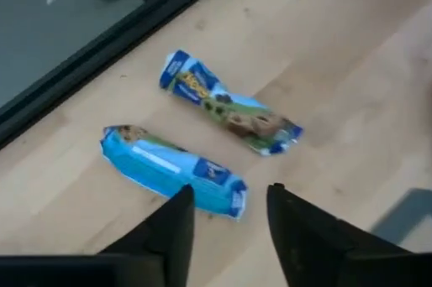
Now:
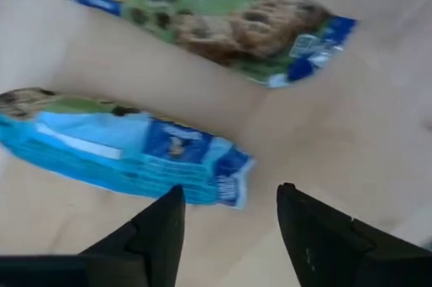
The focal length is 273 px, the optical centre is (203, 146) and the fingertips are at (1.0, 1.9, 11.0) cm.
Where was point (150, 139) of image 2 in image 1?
[197, 166]
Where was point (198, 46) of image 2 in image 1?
[233, 126]
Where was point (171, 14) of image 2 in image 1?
[225, 109]
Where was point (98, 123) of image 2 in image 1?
[170, 152]
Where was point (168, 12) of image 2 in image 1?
[224, 108]
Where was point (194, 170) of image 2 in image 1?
[218, 188]
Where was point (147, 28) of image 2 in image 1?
[210, 113]
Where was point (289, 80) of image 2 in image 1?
[270, 153]
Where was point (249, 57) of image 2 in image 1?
[256, 136]
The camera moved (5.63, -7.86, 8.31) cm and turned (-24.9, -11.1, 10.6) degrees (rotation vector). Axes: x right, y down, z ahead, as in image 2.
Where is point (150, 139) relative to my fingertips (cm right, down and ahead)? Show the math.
Same point in image 1: (197, 166)
Lens distortion: small
With the camera's turn undone = (197, 166) rotated by (24.9, 11.1, -10.6) degrees = (245, 38)
Disparity in y = 38 - 139 = -101 px
Pixels from centre = 38 - 146 = -108 px
Depth = (focal length · move down - pixels from centre · move ahead) / disparity = (273 · (-7.86) - (-108) · 8.31) / (-101) = (-2145.78 - (-897.48)) / (-101) = -1248.3 / (-101) = 12.4 cm
Right of the camera = (x - centre x) · depth / focal length = (150 - 203) · 12.4 / 273 = -2.4 cm
Down from the camera = (y - centre y) · depth / focal length = (139 - 146) · 12.4 / 273 = -0.3 cm
Offset = (right, down, depth) - fingertips = (-2.4, -0.3, 12.4) - (1.0, 1.9, 11.0) = (-3.4, -2.2, 1.4) cm
Would closing now pinch that exact spot? no
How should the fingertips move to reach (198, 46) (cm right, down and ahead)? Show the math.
Same point in image 1: (233, 126)
Lens distortion: small
With the camera's turn undone = (233, 126) rotated by (24.9, 11.1, -10.6) degrees = (280, -22)
Disparity in x = 280 - 198 = 82 px
Pixels from centre = 280 - 203 = 77 px
Depth = (focal length · move right - pixels from centre · move ahead) / disparity = (273 · 5.63 - 77 · 8.31) / 82 = (1536.99 - 639.87) / 82 = 897.12 / 82 = 10.9 cm
Right of the camera = (x - centre x) · depth / focal length = (198 - 203) · 10.9 / 273 = -0.2 cm
Down from the camera = (y - centre y) · depth / focal length = (46 - 146) · 10.9 / 273 = -4.0 cm
Offset = (right, down, depth) - fingertips = (-0.2, -4.0, 10.9) - (1.0, 1.9, 11.0) = (-1.2, -5.9, -0.1) cm
Would closing now pinch that exact spot? no
